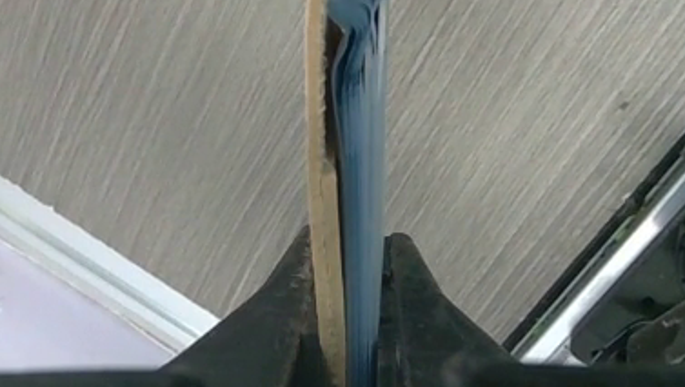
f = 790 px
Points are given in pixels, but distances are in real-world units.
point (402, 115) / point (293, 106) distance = 5.7 cm
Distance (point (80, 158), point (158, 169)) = 5.0 cm
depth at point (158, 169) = 43.9 cm
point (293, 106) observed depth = 39.7 cm
